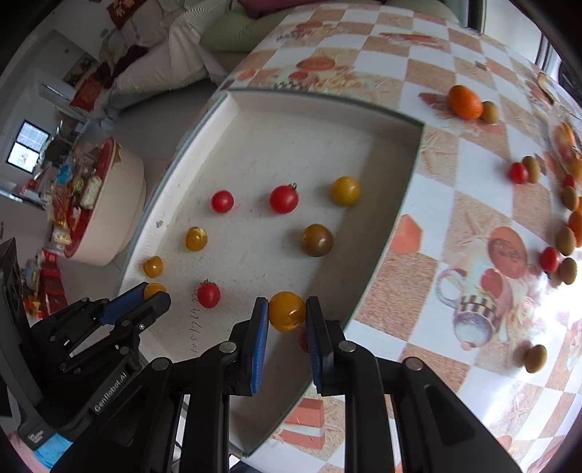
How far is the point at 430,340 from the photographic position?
127 millimetres

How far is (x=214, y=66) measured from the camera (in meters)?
0.79

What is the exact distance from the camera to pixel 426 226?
145 millimetres

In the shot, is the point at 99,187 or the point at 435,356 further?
the point at 99,187

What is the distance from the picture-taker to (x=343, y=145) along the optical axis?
17.6 centimetres

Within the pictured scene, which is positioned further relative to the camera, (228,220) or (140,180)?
(140,180)

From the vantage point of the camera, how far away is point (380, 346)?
0.14 m

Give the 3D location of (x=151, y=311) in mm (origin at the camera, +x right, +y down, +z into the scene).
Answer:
(-102, 48, 143)

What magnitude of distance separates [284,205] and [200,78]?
4.301 ft

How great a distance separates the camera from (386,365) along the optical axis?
0.230ft

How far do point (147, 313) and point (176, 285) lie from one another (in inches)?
2.35

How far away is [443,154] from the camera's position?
148mm

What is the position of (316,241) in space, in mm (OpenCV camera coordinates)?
(20, -4, 147)

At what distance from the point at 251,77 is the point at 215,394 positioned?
0.34 meters

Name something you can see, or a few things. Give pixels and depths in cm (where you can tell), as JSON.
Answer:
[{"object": "large orange fruit", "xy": [465, 102]}, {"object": "orange-and-white chequered cloth", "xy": [455, 175], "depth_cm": 14.2}, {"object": "round orange-yellow tomato", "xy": [286, 311], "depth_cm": 11.4}, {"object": "small brown fruit", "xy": [490, 112]}]

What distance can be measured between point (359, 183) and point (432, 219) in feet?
0.21

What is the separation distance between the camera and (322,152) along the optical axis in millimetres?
181

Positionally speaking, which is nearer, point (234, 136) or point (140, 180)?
point (234, 136)
